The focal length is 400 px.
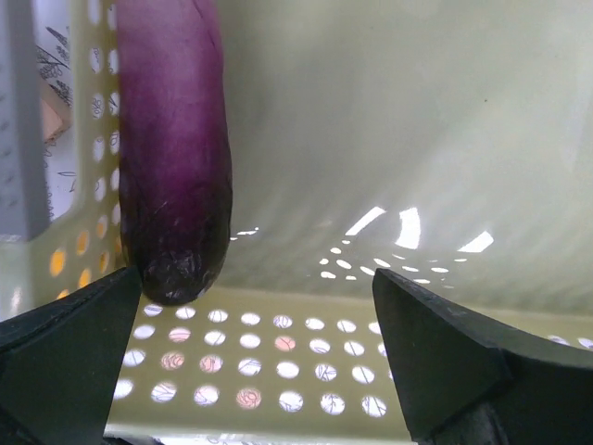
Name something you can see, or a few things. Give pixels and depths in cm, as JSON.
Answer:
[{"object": "basket wall", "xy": [422, 139], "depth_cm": 18.5}, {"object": "purple eggplant", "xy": [176, 167], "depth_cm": 13.9}, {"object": "grey block", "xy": [6, 120], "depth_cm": 9.1}]

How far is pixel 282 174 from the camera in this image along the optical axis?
0.601 feet

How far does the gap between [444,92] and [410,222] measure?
0.196 ft

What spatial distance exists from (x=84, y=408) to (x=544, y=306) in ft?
0.726

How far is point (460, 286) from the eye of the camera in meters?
0.212

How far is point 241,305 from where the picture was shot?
186 millimetres

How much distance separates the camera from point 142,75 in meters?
0.131

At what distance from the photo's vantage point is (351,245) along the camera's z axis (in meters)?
0.198

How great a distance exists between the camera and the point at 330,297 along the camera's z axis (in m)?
0.205

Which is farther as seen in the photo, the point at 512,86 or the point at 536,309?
the point at 536,309

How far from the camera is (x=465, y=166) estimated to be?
0.191m

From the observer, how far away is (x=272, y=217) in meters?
0.190

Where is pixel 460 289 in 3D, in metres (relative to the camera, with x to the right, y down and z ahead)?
(0.084, 0.035, 0.213)

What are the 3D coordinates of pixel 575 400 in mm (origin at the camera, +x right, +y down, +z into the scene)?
(38, 24, 57)

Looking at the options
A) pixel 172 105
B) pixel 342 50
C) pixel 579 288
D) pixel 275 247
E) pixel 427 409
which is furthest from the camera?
pixel 579 288

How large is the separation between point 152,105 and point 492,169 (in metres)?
0.153

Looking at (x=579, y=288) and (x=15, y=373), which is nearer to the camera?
(x=15, y=373)

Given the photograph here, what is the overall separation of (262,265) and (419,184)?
0.084m
